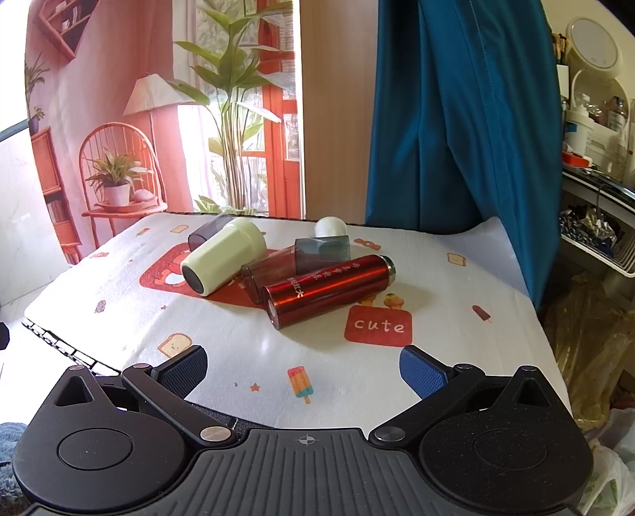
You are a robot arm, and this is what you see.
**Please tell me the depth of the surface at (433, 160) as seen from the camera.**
50.1 cm

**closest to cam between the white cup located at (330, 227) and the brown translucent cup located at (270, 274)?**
The brown translucent cup

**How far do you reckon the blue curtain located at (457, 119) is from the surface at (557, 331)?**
58.9 cm

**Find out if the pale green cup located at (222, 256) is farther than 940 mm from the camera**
Nope

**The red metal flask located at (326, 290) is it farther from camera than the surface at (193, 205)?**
Nope

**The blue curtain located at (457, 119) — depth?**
40.6 cm

